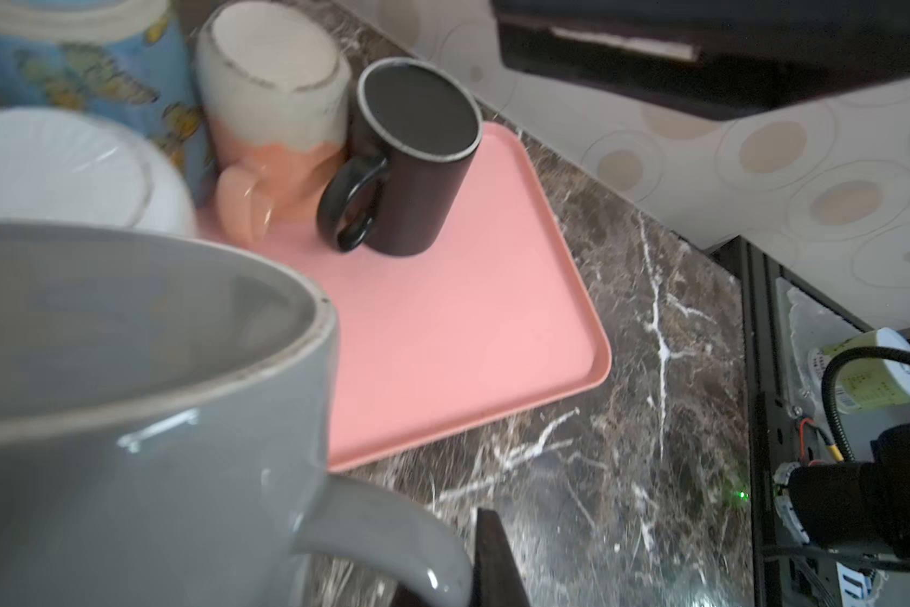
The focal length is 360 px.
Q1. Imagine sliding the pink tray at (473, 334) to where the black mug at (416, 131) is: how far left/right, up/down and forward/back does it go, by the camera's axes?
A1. 3.8 cm left; 11.4 cm up; 7.3 cm back

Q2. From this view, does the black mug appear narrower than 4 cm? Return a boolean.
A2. false

